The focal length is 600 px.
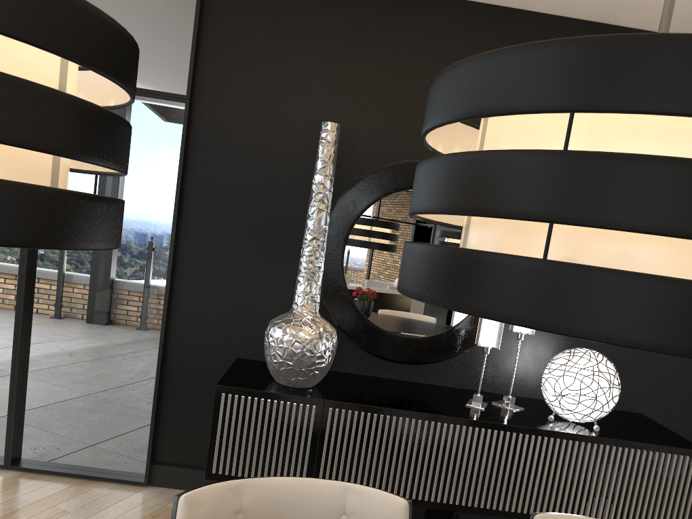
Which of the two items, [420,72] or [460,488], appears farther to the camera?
[420,72]

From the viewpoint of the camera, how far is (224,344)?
316 centimetres

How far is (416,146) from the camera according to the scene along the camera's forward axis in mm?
3150

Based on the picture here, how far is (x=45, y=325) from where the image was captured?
3.12 metres

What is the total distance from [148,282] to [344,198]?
112 cm

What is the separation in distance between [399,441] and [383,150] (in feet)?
4.82

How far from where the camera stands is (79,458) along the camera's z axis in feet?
10.3

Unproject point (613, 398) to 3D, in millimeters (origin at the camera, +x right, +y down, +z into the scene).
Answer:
(1215, 630, 2672)

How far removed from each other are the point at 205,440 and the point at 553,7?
9.32 ft

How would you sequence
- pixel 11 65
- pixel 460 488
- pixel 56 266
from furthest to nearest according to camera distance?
1. pixel 56 266
2. pixel 460 488
3. pixel 11 65

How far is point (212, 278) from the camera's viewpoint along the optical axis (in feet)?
10.3

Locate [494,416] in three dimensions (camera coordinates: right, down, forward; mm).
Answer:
(691, 726, 2723)

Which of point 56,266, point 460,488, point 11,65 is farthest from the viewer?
point 56,266

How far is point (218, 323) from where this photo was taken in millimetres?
3155

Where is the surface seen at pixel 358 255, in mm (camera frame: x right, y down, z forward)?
(65, -19, 3145)

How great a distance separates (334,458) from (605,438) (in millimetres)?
1221

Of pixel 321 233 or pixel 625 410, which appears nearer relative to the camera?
pixel 321 233

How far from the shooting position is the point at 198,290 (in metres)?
3.15

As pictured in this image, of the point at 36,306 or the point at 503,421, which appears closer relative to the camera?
the point at 503,421

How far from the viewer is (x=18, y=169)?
674mm

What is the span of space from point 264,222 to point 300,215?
0.63ft

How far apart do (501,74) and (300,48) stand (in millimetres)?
2695

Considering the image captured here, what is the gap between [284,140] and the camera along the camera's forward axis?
3130 millimetres
